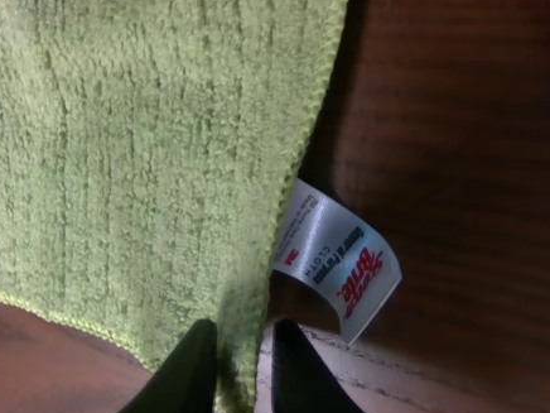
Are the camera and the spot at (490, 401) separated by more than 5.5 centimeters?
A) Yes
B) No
A)
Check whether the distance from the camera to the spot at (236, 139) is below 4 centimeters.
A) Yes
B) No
B)
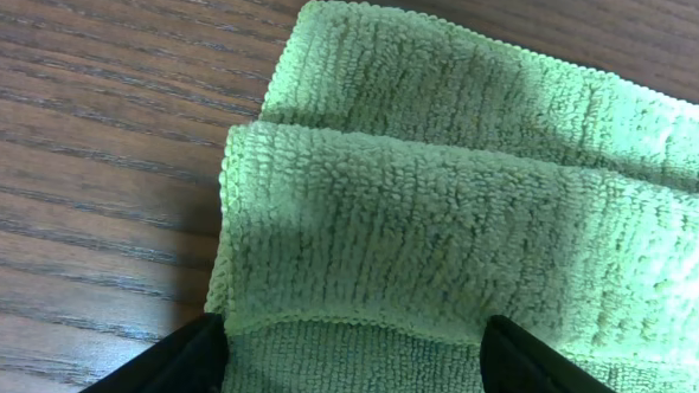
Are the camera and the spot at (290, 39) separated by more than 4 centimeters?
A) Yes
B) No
A)
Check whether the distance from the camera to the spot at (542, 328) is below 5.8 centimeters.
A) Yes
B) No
B)
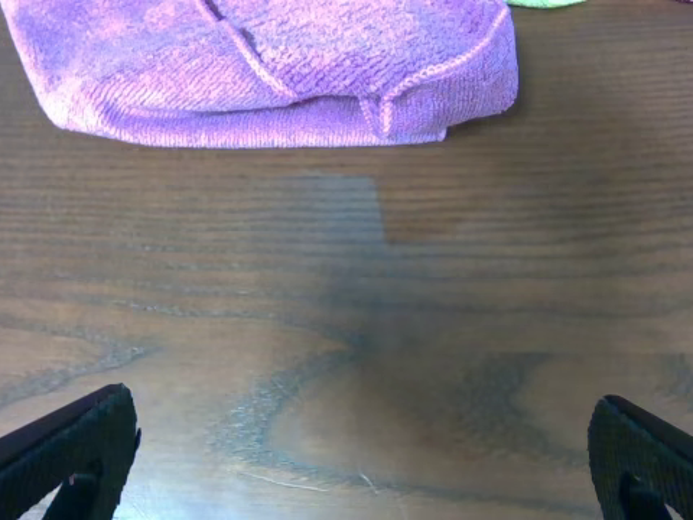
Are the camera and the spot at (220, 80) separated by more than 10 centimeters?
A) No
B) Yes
B)
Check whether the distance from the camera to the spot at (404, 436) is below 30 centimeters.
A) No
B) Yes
B)
